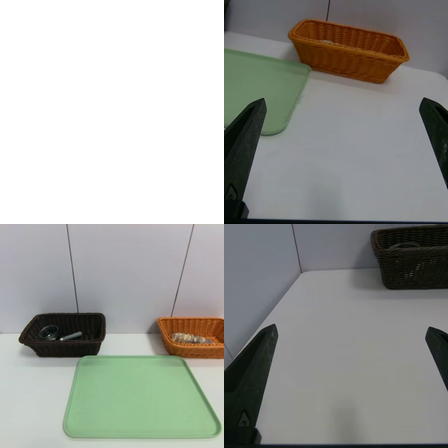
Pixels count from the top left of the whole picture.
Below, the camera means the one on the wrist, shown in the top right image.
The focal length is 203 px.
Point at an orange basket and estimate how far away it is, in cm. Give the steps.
Position in the image: (348, 59)
Endpoints: (288, 38), (402, 63)
Size in pixels = √((402 − 288)² + (63 − 38)²) = 117 px
Physical size ≈ 26.8 cm
Distance = focal length × physical size ÷ size in pixels = 203 × 26.8 ÷ 117 = 46.5 cm
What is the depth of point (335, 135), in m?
0.348
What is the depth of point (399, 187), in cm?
28.4
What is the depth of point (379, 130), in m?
0.378
